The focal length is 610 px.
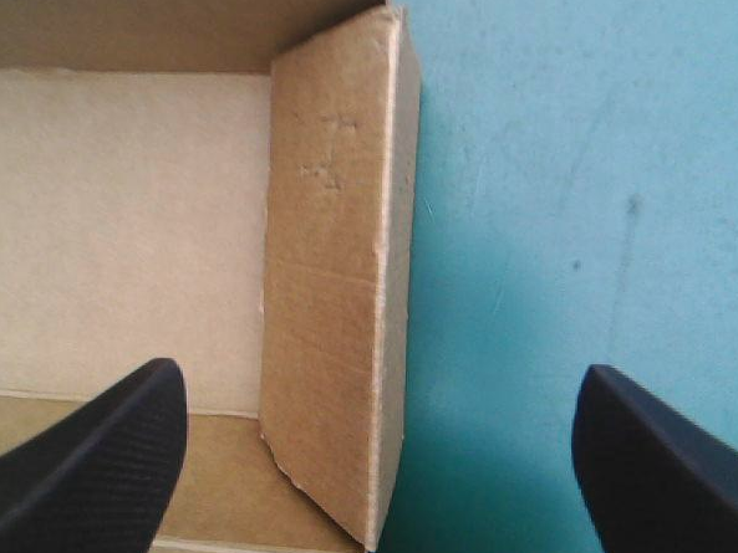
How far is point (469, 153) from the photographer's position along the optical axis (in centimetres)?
29.6

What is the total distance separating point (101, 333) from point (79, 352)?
1.5cm

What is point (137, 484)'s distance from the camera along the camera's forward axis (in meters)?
0.103

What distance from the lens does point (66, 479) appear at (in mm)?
81

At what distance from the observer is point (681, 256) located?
0.281 m

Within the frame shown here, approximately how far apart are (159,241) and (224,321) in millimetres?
53

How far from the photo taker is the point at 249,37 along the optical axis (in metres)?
0.254

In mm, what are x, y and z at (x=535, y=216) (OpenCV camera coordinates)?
(79, -28, 291)

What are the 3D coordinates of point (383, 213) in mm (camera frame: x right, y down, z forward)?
(5, -21, 200)

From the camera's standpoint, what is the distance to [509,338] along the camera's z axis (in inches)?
11.57

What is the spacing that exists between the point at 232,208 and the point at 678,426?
252 mm

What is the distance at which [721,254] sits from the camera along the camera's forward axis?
0.279 metres

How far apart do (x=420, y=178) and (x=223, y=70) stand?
0.363 feet

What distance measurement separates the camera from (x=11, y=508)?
0.234 feet

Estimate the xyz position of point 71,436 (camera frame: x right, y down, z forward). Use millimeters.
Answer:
(-42, 23, 90)

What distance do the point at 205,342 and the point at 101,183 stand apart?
0.099m

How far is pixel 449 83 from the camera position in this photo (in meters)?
0.297

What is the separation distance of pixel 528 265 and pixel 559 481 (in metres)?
0.101
